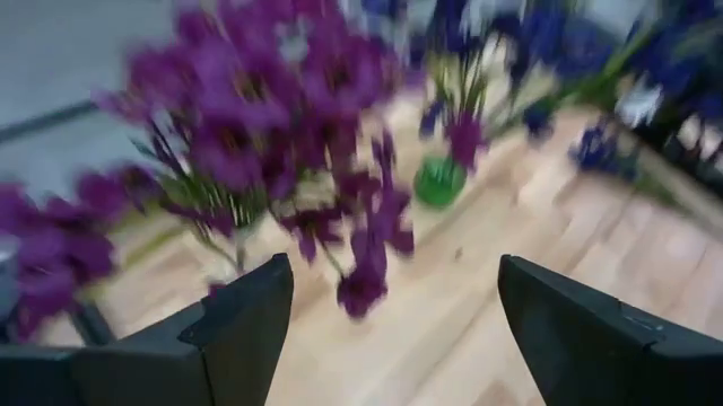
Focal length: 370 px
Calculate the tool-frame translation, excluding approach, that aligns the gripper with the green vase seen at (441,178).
Right: 9.0 centimeters, then down: 7.6 centimeters

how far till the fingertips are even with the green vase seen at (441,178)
37.4 centimeters

